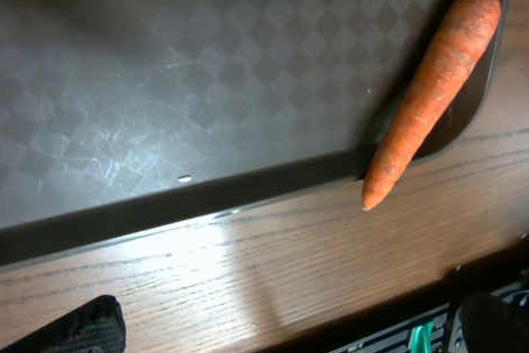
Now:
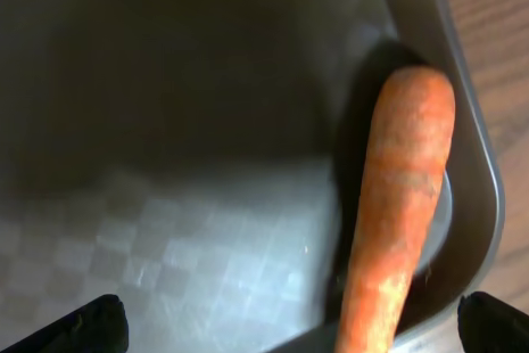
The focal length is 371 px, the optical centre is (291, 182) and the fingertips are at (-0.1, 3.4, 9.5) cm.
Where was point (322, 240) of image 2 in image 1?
[379, 90]
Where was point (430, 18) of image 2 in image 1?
out of view
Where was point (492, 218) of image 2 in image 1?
[475, 106]
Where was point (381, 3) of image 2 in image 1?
out of view
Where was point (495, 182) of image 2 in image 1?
[487, 85]
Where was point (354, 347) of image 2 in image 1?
[393, 154]
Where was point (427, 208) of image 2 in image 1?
[462, 82]
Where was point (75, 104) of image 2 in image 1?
out of view
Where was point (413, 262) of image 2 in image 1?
[442, 113]
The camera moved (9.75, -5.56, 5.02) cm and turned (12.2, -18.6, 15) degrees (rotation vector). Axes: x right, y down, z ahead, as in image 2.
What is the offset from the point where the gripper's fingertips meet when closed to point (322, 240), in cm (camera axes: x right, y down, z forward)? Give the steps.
In image 1: (379, 90)
Lens distortion: small
Corrected for the turn = (379, 90) rotated by (-12.2, 18.6, -15) degrees = (494, 126)
Shift in x = 494 - 322 = 172 px
Pixels from centre = 494 - 291 = 203 px
Depth = (focal length * move right - pixels from centre * move ahead) / shift = (371 * 9.75 - 203 * 5.02) / 172 = (3617.25 - 1019.06) / 172 = 2598.19 / 172 = 15.1 cm
Right of the camera = (x - centre x) * depth / focal length = (322 - 291) * 15.1 / 371 = 1.3 cm
Down from the camera = (y - centre y) * depth / focal length = (240 - 182) * 15.1 / 371 = 2.4 cm
Offset = (right, down, depth) - fingertips = (1.3, 2.4, 15.1) - (-0.1, 3.4, 9.5) = (1.4, -1.0, 5.6) cm
Would closing now pinch that exact spot? no
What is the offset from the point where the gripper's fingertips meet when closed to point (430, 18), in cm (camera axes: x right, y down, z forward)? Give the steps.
In image 1: out of view, so can't triangulate
Estimated depth ≈ 13.6 cm
Right of the camera = (x - centre x) * depth / focal length = (430 - 291) * 13.6 / 371 = 5.1 cm
Down from the camera = (y - centre y) * depth / focal length = (18 - 182) * 13.6 / 371 = -6.0 cm
Offset = (right, down, depth) - fingertips = (5.1, -6.0, 13.6) - (-0.1, 3.4, 9.5) = (5.2, -9.4, 4.1) cm
Would closing now pinch that exact spot? no
